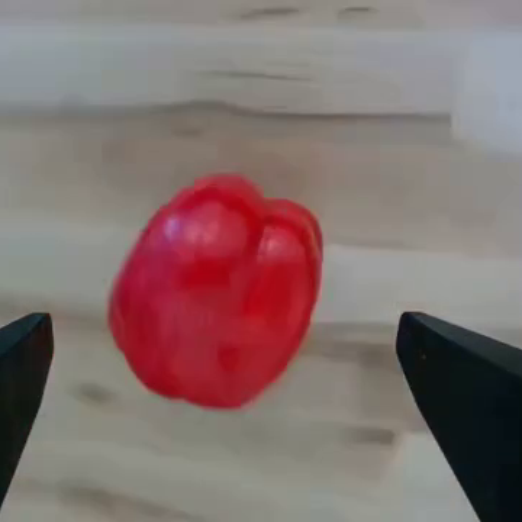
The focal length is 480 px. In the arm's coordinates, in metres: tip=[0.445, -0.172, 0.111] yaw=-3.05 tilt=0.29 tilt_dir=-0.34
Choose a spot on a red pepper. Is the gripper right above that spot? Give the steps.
Red pepper: pixel (215, 290)
Going straight down, the gripper lands at: (265, 280)
Gap right in the picture ≈ -0.016 m
Gap up in the picture ≈ -0.004 m
Picture right, in the arm's axes = (cos(yaw), sin(yaw)) = (cos(-3.05), sin(-3.05)) = (-0.996, -0.091)
Picture up, in the arm's axes = (-sin(yaw), cos(yaw)) = (0.091, -0.996)
Move = gap right · picture right + gap up · picture up = -0.016 · (-0.996, -0.091) + (-0.004) · (0.091, -0.996) = (0.016, 0.005) m
Target = tip + move = (0.445, -0.172) + (0.016, 0.005) = (0.461, -0.167) m
Distance to move = √(0.016² + 0.005²) = 0.017 m
Lined up (within 0.02 m)? 0.017 < 0.02, so yes
